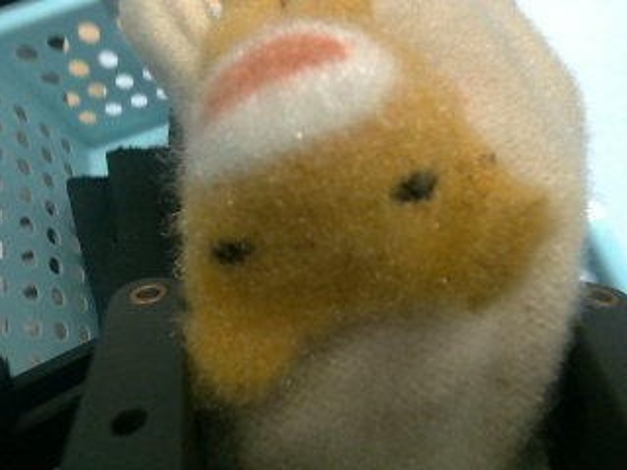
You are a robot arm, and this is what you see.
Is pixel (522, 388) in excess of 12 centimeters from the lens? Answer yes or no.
No.
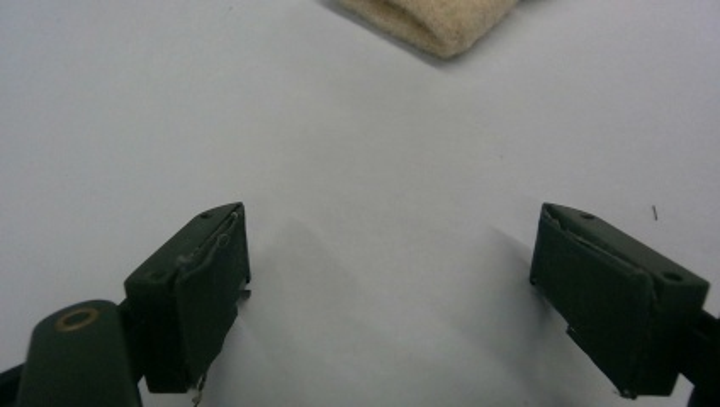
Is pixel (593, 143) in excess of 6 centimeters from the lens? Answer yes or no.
Yes.
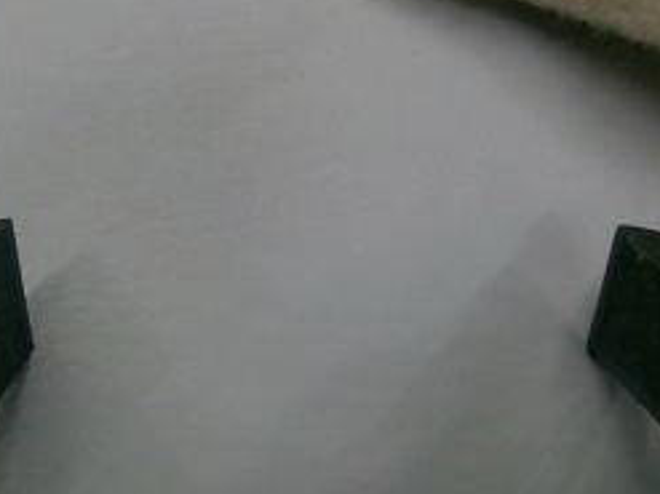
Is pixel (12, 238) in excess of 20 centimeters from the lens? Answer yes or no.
No.
